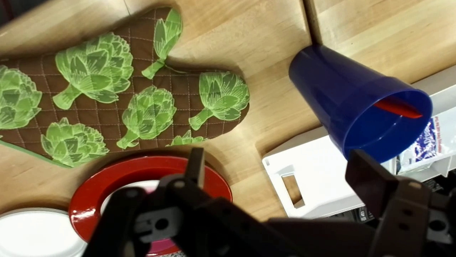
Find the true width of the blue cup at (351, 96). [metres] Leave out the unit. 0.084
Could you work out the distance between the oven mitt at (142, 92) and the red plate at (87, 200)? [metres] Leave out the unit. 0.204
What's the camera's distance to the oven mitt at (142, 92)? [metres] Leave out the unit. 0.297
